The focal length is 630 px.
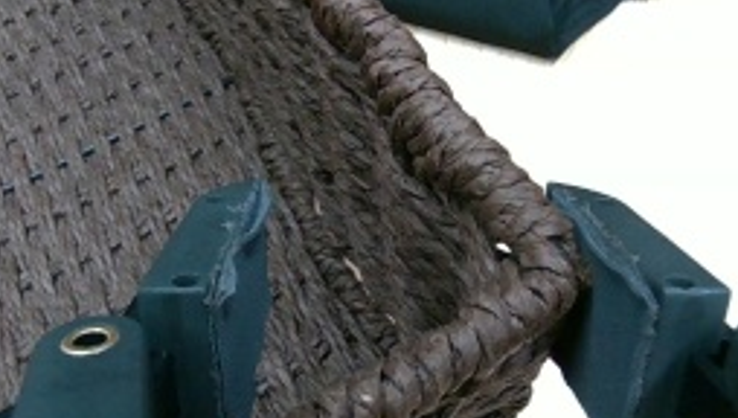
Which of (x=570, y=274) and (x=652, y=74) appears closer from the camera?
(x=570, y=274)

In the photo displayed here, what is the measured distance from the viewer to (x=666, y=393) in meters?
0.080

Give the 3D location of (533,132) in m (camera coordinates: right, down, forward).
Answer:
(0.066, -0.031, 0.257)

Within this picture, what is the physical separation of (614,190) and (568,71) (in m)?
0.066

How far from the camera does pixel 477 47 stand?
286 mm

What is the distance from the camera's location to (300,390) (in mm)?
187

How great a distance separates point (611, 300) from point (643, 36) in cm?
23.8

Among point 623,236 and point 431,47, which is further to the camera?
point 431,47

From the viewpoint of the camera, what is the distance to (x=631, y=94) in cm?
26.7

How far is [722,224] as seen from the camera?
0.227m

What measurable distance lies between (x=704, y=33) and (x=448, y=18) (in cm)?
11.5

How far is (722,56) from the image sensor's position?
0.914ft

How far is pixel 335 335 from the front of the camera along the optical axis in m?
0.196

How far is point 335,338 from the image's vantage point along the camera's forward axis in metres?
0.195

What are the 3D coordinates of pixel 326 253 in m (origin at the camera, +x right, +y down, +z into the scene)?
(-0.014, 0.015, 0.207)

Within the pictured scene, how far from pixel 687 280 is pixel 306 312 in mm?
137

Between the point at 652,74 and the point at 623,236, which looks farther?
the point at 652,74

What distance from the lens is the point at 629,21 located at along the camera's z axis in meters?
0.295

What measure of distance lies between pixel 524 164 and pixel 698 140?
0.070 meters

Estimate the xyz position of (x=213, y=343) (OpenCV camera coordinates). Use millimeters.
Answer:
(-20, 17, 79)

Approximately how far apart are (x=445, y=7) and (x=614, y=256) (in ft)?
0.712
